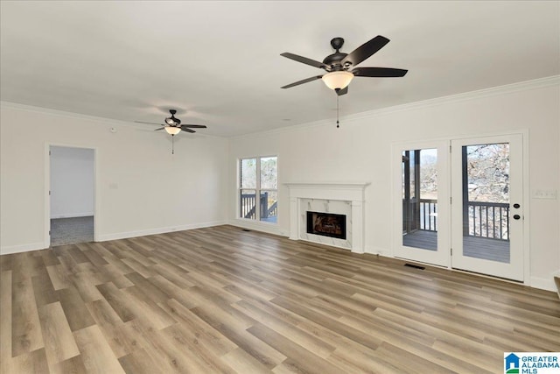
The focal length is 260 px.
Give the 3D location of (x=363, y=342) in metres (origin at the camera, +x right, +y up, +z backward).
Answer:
(0.73, -1.36, -2.33)

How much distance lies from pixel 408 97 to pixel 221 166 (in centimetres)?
571

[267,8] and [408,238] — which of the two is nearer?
[267,8]

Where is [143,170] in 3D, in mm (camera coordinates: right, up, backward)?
(-3474, 422, -6719)

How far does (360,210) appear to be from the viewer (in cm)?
526

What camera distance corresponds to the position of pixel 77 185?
10.2m

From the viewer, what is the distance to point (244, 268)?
14.0 ft

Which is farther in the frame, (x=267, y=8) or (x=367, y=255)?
(x=367, y=255)

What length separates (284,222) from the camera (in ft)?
22.2

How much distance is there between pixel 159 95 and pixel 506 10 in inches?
173

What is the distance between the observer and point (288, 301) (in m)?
3.10

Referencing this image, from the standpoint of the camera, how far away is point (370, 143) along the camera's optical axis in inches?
205

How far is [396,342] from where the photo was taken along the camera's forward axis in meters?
2.32

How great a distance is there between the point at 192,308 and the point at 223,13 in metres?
2.92

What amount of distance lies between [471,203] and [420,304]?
79.5 inches

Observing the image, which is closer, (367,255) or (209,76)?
(209,76)

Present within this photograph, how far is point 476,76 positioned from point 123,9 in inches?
159

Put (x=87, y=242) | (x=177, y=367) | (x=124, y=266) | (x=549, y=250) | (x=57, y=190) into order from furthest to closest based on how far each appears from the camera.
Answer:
1. (x=57, y=190)
2. (x=87, y=242)
3. (x=124, y=266)
4. (x=549, y=250)
5. (x=177, y=367)

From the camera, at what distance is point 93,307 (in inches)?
115

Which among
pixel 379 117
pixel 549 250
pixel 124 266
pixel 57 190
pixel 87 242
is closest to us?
pixel 549 250

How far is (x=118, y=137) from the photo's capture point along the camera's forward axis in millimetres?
6309

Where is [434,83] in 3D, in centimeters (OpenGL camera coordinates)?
(216, 144, -371)

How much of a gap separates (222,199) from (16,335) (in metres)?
6.13
